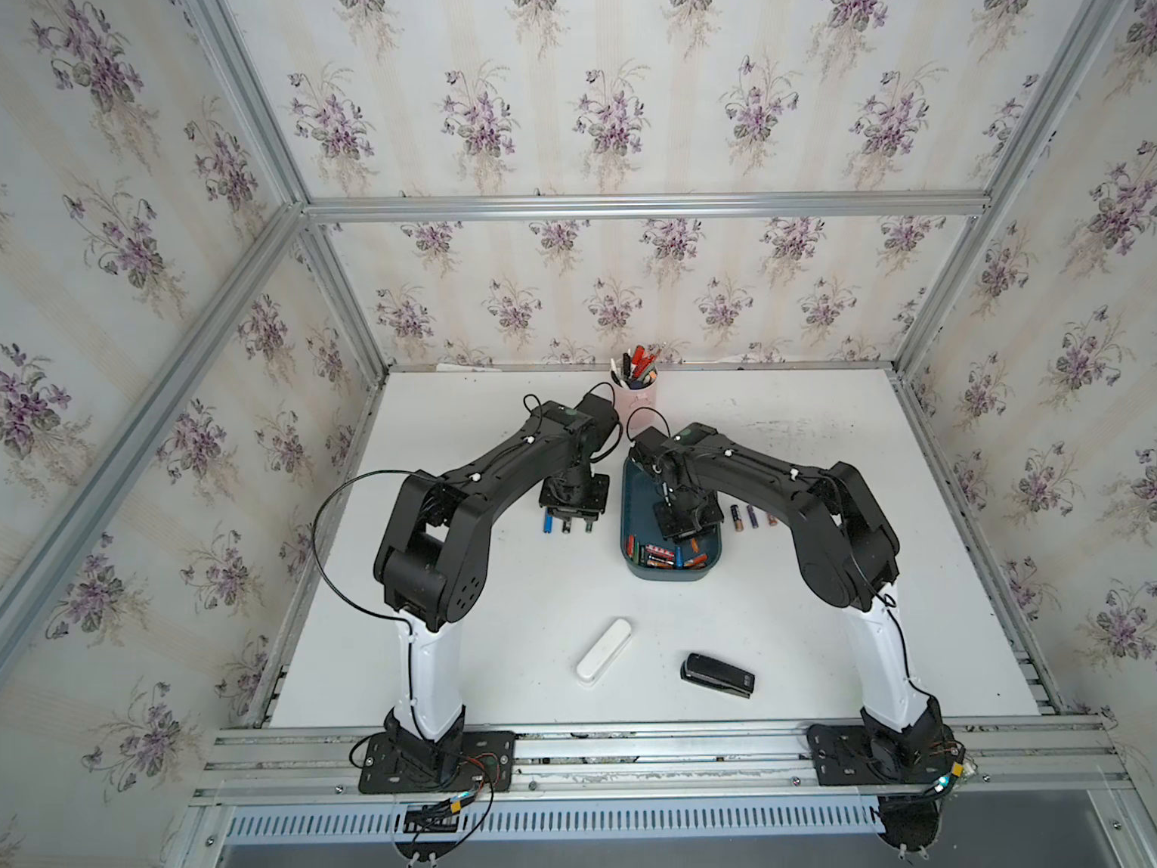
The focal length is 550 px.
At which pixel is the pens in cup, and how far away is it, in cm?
(637, 370), 108.6 cm
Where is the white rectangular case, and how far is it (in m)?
(592, 664), 0.796 m
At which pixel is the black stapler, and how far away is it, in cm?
(697, 668), 79.1 cm
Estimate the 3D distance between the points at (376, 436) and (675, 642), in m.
0.709
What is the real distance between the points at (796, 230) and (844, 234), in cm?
9.2
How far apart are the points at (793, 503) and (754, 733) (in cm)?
41.5
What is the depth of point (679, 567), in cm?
92.1
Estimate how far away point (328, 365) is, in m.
1.079
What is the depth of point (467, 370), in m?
1.248
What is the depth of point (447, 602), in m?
0.511
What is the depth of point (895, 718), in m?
0.635
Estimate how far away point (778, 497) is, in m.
0.594
